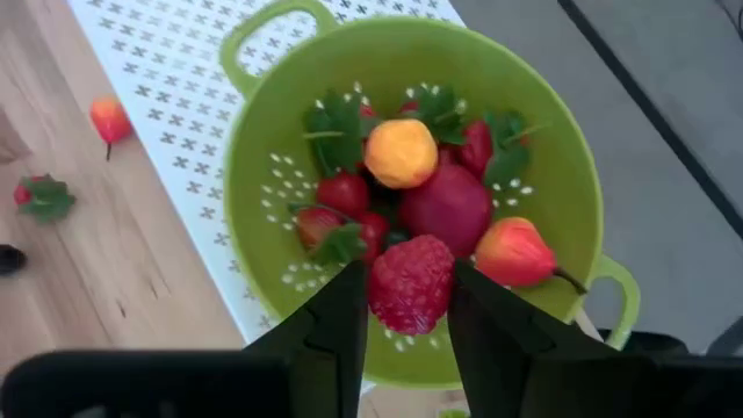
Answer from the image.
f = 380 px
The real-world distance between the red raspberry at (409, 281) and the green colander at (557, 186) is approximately four inches.
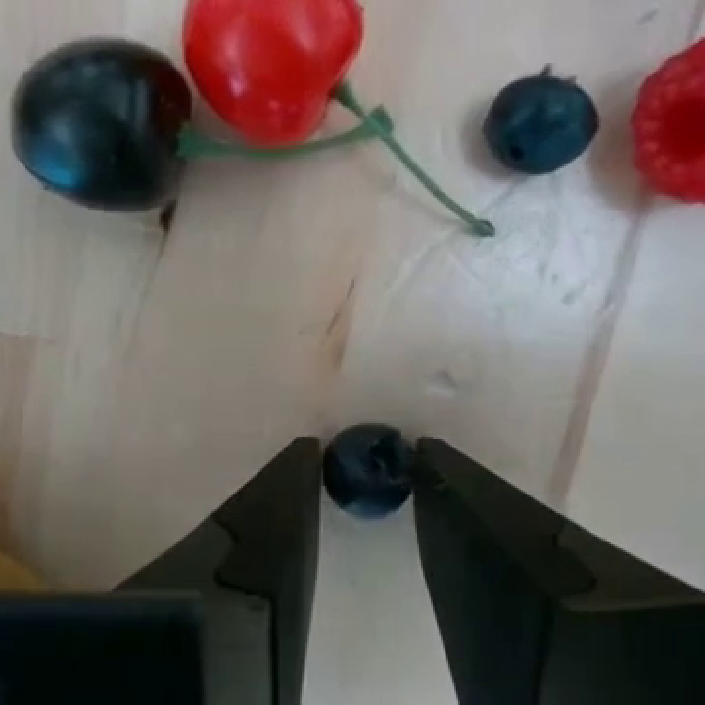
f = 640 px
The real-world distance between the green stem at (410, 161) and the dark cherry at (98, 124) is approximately two inches.
